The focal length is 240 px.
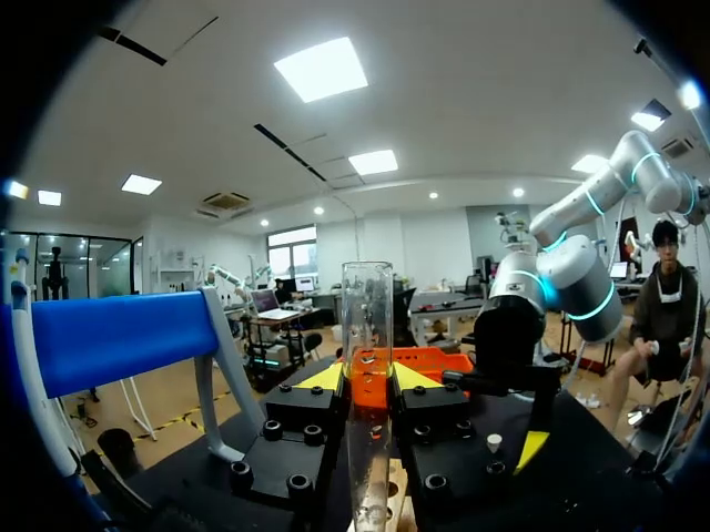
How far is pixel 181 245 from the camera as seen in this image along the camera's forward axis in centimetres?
359.2

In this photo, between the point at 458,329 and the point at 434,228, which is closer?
the point at 458,329

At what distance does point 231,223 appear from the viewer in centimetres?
446.3

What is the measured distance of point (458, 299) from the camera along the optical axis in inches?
81.70

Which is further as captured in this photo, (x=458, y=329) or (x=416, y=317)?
(x=458, y=329)

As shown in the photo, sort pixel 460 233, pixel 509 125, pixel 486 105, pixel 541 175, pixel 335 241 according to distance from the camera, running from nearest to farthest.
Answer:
pixel 486 105
pixel 509 125
pixel 541 175
pixel 460 233
pixel 335 241

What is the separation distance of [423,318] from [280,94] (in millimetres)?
2214

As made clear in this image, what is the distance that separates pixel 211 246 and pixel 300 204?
230.4 cm

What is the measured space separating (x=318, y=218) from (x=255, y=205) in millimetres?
1640

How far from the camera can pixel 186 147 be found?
1.743m

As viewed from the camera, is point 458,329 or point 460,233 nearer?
point 458,329

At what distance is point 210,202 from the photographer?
3.360 m

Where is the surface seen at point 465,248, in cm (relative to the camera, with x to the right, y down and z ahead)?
(221.3, -65.0, 495.1)

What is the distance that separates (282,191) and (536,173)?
14.651 ft

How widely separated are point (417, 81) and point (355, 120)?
0.796m

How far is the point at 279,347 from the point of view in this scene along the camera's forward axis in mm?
2446

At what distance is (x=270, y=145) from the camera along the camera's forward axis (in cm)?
224.2

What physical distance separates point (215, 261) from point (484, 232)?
6.106 metres

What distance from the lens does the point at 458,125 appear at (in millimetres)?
2113

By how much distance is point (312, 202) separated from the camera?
164.32 inches

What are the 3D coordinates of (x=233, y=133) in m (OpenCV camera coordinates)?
(-1.388, -1.506, 1.824)

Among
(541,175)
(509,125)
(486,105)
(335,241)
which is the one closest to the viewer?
(486,105)

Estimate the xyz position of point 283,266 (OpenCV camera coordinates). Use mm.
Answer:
(-2111, -284, 5726)
